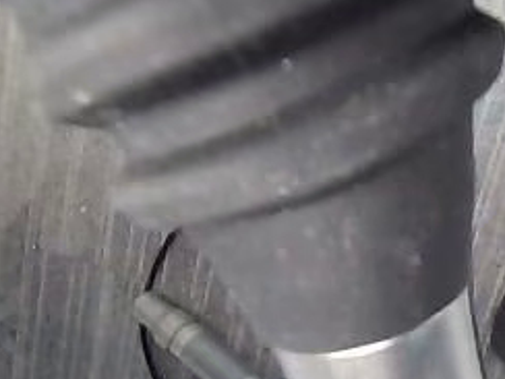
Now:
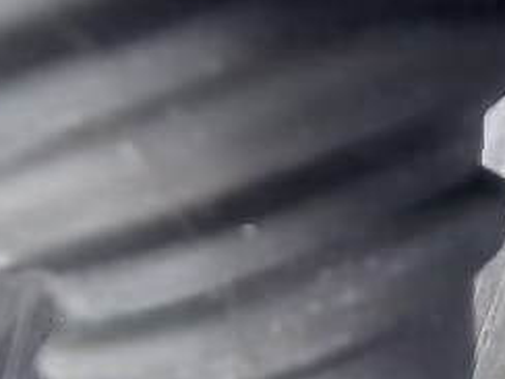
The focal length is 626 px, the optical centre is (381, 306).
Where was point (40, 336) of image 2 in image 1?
[15, 266]
